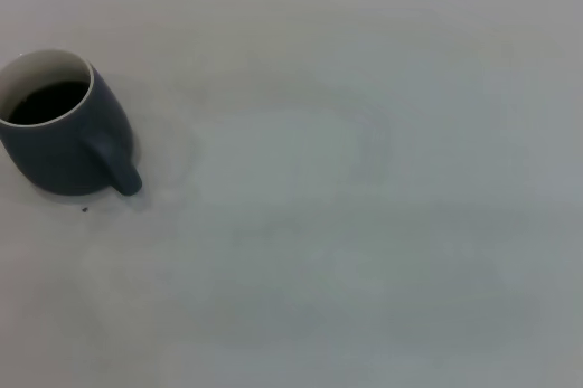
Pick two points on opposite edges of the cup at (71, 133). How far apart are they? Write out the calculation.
True size ≈ 10.9 cm
Opposite edges: (71, 53), (71, 195)
Size in pixels = 195 - 53 = 142 px
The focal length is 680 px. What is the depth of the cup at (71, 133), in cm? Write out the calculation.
Distance from the camera = focal length · true size / size in pixels = 680 · 10.9 / 142 = 52.2 cm
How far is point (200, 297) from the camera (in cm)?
51.7
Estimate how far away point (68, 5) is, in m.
0.67
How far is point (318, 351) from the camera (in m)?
0.50
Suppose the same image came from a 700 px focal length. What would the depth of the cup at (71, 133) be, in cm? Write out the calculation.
Distance from the camera = focal length · true size / size in pixels = 700 · 10.9 / 142 = 53.7 cm
